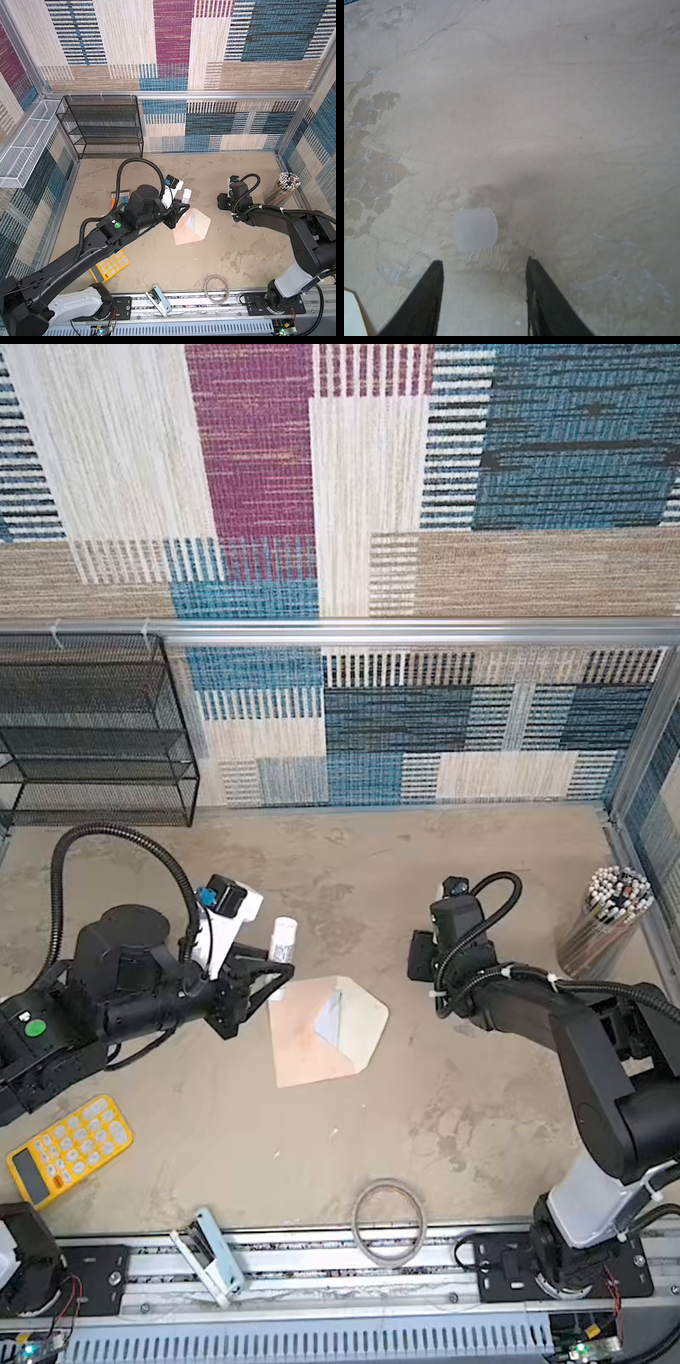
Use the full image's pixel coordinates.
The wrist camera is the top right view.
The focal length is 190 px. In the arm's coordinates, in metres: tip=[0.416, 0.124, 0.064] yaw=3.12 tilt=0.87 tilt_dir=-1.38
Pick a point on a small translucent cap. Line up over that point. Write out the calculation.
Small translucent cap: pixel (475, 229)
Going straight down, the gripper lands at: (499, 264)
Gap right in the picture: about -0.017 m
Gap up in the picture: about 0.023 m
Picture right, in the arm's axes = (cos(yaw), sin(yaw)) = (cos(3.12), sin(3.12)) = (-1.000, 0.022)
Picture up, in the arm's axes = (-sin(yaw), cos(yaw)) = (-0.022, -1.000)
Move = gap right * picture right + gap up * picture up = -0.017 * (-1.000, 0.022) + 0.023 * (-0.022, -1.000) = (0.016, -0.023) m
New position = tip + move = (0.416, 0.124) + (0.016, -0.023) = (0.432, 0.101) m
Distance to move = sqrt(0.016^2 + (-0.023)^2) = 0.028 m
Lined up before the move (within 0.02 m)? 0.028 >= 0.02, so no
